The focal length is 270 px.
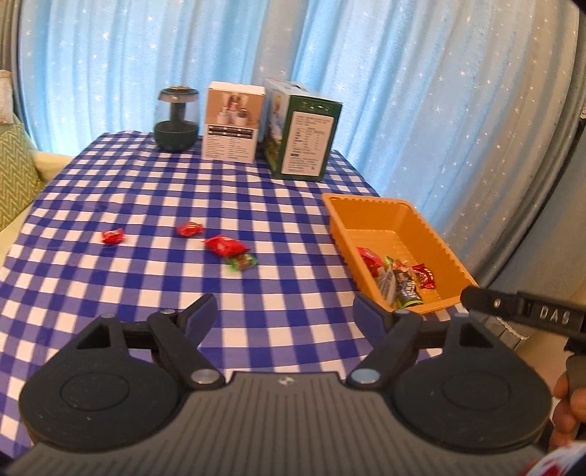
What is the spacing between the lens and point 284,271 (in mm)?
412

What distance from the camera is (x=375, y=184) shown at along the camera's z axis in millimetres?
1008

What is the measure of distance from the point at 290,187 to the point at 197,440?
593mm

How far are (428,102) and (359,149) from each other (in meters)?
0.315

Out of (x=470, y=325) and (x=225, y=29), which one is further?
(x=225, y=29)

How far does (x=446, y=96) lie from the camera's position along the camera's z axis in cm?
74.6

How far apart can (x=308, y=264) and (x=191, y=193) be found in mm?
270

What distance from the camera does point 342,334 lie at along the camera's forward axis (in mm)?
340

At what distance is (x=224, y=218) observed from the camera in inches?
18.83

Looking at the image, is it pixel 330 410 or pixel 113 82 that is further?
pixel 113 82

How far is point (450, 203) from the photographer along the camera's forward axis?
106.2 cm

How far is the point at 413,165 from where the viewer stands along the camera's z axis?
926 mm

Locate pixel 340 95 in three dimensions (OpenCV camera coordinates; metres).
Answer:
(0.174, -0.438, 0.787)

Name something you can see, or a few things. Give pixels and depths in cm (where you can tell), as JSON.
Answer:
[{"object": "dark round jar", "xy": [177, 118], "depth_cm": 62.8}, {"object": "blue checked cloth", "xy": [121, 175], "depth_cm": 51.7}, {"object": "white box", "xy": [233, 122], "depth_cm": 60.6}, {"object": "green sweet", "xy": [242, 261], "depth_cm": 39.5}, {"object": "green box", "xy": [306, 131], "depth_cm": 57.2}, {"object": "sofa cushion", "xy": [15, 171]}]

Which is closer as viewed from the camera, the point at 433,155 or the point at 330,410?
the point at 330,410

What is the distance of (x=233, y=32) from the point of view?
2.420 feet

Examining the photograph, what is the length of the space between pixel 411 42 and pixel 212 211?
32.75 inches

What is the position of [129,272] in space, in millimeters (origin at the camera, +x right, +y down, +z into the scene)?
(-221, 58, 341)
